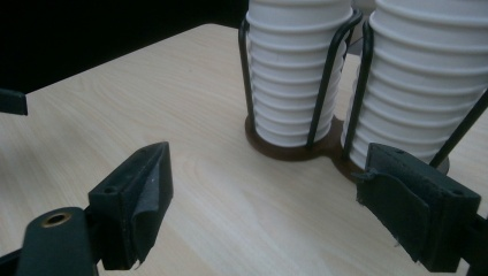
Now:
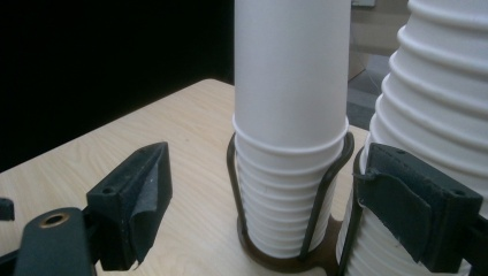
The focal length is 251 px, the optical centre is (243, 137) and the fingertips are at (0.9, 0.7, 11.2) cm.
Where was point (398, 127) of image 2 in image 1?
out of view
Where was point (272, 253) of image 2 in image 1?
[279, 143]
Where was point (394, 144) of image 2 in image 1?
out of view
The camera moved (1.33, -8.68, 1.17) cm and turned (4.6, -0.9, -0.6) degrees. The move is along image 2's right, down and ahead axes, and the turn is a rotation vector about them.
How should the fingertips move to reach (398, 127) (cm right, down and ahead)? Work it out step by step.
In image 1: out of view, so can't triangulate
Depth ≈ 13.0 cm
Right of the camera = (x − centre x) × depth / focal length = (398 − 243) × 13.0 / 251 = 8.0 cm
Down from the camera = (y − centre y) × depth / focal length = (127 − 137) × 13.0 / 251 = -0.5 cm
From the fingertips = (right, down, depth) − fingertips = (8.0, -0.5, 13.0) − (0.9, 0.7, 11.2) = (7.1, -1.2, 1.8) cm
Would closing now pinch that exact spot? no
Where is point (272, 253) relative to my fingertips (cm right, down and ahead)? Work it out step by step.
In image 1: (279, 143)
Lens distortion: small
Corrected for the turn = (279, 143) rotated by (-4.6, 0.9, 0.6) degrees = (283, 164)
Disparity in y = 164 − 253 = -89 px
Pixels from centre = 164 − 137 = 27 px
Depth = (focal length × move down − pixels from centre × move ahead) / disparity = (251 × (-8.68) − 27 × 1.17) / (-89) = (-2178.68 − 31.59) / (-89) = -2210.27 / (-89) = 24.8 cm
Right of the camera = (x − centre x) × depth / focal length = (272 − 243) × 24.8 / 251 = 2.9 cm
Down from the camera = (y − centre y) × depth / focal length = (253 − 137) × 24.8 / 251 = 11.5 cm
From the fingertips = (right, down, depth) − fingertips = (2.9, 11.5, 24.8) − (0.9, 0.7, 11.2) = (2.0, 10.8, 13.6) cm
Would closing now pinch that exact spot? no
